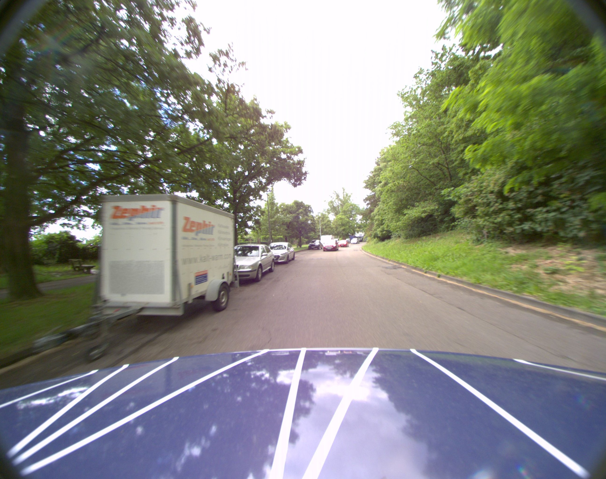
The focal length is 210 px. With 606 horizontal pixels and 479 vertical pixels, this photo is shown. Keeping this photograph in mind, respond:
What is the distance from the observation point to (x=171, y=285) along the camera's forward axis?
140 inches

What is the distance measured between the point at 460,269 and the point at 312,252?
22558mm

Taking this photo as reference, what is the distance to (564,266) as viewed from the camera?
516cm

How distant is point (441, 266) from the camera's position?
853 centimetres

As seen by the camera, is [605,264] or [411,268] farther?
[411,268]

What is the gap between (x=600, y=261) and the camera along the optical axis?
16.2ft

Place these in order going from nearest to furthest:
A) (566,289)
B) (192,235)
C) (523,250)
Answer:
1. (192,235)
2. (566,289)
3. (523,250)

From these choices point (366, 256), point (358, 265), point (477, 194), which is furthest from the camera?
point (366, 256)

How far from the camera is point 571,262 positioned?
5.55 meters

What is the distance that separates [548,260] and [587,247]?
2.71ft

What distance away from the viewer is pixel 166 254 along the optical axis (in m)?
3.50

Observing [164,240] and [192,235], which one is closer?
[164,240]

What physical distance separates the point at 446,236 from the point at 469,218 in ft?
20.2

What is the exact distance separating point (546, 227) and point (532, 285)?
116 inches

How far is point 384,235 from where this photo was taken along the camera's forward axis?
29.8 meters

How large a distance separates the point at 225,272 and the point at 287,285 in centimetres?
297

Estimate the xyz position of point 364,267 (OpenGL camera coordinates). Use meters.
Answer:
(3.55, -1.48, -12.46)

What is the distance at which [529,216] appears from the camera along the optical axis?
703 cm

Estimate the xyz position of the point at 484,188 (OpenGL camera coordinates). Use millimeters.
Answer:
(6793, 2028, -8034)

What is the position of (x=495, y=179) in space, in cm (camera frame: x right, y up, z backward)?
(730, 238, -814)

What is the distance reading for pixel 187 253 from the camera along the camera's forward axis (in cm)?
399

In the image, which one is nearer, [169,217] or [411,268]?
[169,217]

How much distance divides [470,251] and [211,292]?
10609 millimetres
